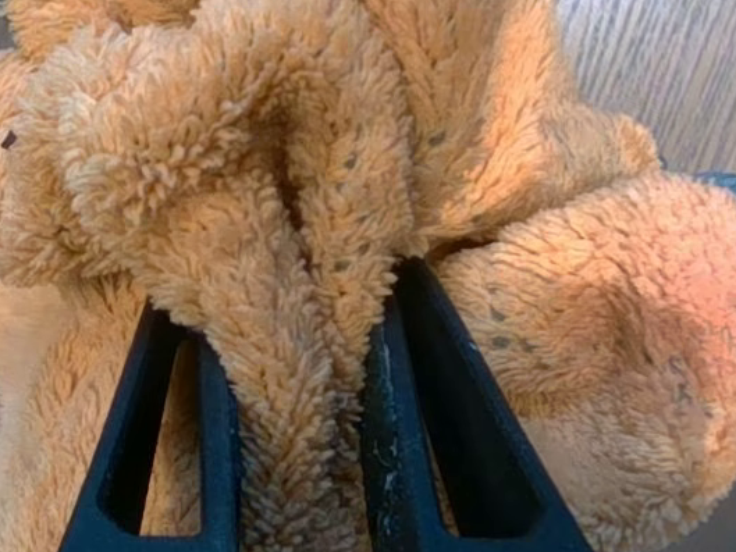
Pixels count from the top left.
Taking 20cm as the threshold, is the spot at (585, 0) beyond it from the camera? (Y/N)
Y.
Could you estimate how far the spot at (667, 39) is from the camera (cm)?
37.5cm.
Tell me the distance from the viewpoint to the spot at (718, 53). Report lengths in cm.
37.9cm.
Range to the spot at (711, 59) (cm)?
38.0cm.
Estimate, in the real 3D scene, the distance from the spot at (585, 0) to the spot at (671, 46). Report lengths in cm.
4.0cm.
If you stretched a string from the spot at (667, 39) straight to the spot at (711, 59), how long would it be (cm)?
2.0cm.
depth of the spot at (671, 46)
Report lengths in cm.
37.6cm.
